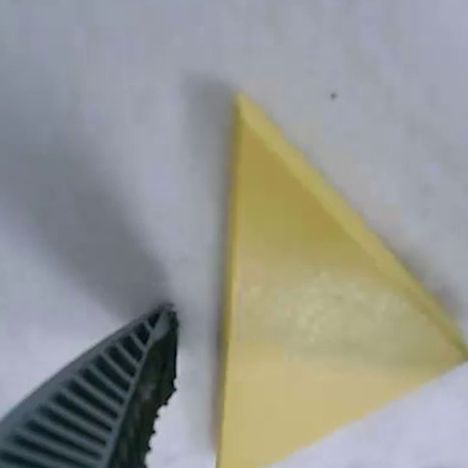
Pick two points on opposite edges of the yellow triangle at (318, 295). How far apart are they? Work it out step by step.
Real size ≈ 4.3 cm
Opposite edges: (223, 291), (439, 301)
Size in pixels = √((439 − 223)² + (301 − 291)²) = 216 px
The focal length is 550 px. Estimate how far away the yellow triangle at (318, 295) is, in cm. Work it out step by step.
Depth = focal length × real size ÷ size in pixels = 550 × 4.3 ÷ 216 = 10.9 cm
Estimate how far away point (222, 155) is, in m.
0.10
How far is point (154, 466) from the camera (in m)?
0.14
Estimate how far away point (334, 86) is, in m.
0.09
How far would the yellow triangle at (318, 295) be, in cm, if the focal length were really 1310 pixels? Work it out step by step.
Depth = focal length × real size ÷ size in pixels = 1310 × 4.3 ÷ 216 = 26.1 cm
